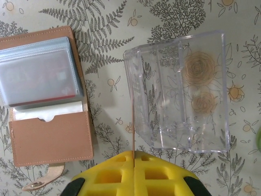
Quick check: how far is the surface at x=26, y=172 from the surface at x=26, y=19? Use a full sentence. The straight-line distance between the surface at x=26, y=172 and the surface at x=26, y=19 is 208 mm.
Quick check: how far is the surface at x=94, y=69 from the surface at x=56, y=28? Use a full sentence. The straight-line distance between the surface at x=94, y=69 and the surface at x=56, y=28 is 61 mm.
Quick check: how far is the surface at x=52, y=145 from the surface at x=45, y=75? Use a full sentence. The straight-line distance between the surface at x=52, y=145 and the surface at x=45, y=75 is 85 mm.
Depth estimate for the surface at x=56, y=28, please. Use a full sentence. The camera depth at the surface at x=56, y=28 is 179 mm.
